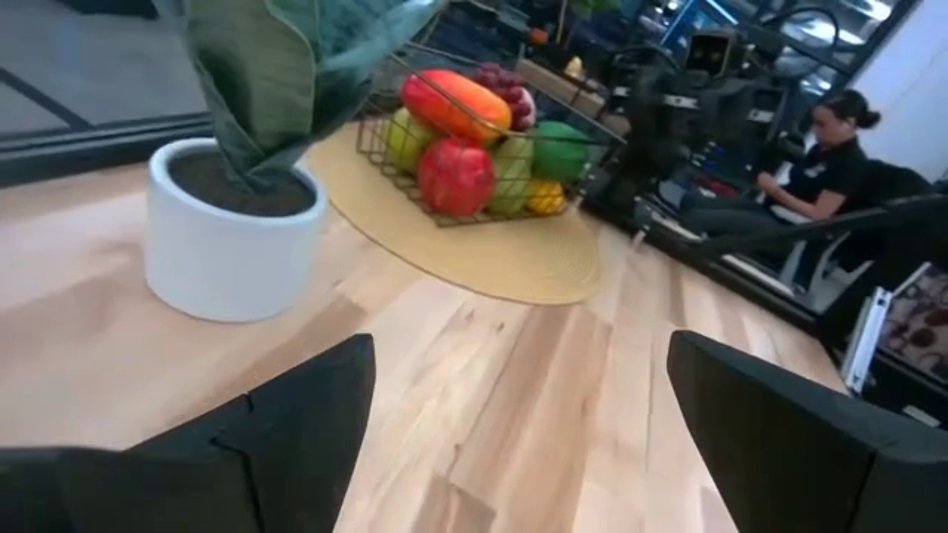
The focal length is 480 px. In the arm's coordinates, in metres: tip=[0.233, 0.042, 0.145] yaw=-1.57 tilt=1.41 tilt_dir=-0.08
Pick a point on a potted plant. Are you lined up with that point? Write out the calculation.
Potted plant: at (288, 54)
Where the gripper would land if lowered straight down: below the image
Gap right in the image ~ -0.110 m
Gap up in the image ~ 0.161 m
Image right, in the arm's axes = (cos(yaw), sin(yaw)) = (cos(-1.57), sin(-1.57)) = (0.001, -1.000)
Image up, in the arm's axes = (-sin(yaw), cos(yaw)) = (1.000, 0.001)
Move = gap right * image right + gap up * image up = -0.110 * (0.001, -1.000) + 0.161 * (1.000, 0.001) = (0.161, 0.110) m
New position = tip + move = (0.233, 0.042) + (0.161, 0.110) = (0.394, 0.152) m
Length of the move = sqrt(0.161**2 + 0.110**2) = 0.195 m
Lined up (within 0.02 m)? 0.195 >= 0.02, so no
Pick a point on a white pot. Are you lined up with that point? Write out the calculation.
White pot: at (228, 259)
Where the gripper would land if lowered straight down: below the image
Gap right in the image ~ -0.111 m
Gap up in the image ~ 0.144 m
Image right, in the arm's axes = (cos(yaw), sin(yaw)) = (cos(-1.57), sin(-1.57)) = (0.001, -1.000)
Image up, in the arm's axes = (-sin(yaw), cos(yaw)) = (1.000, 0.001)
Move = gap right * image right + gap up * image up = -0.111 * (0.001, -1.000) + 0.144 * (1.000, 0.001) = (0.144, 0.111) m
New position = tip + move = (0.233, 0.042) + (0.144, 0.111) = (0.377, 0.153) m
Length of the move = sqrt(0.144**2 + 0.111**2) = 0.182 m
Lined up (within 0.02 m)? 0.182 >= 0.02, so no
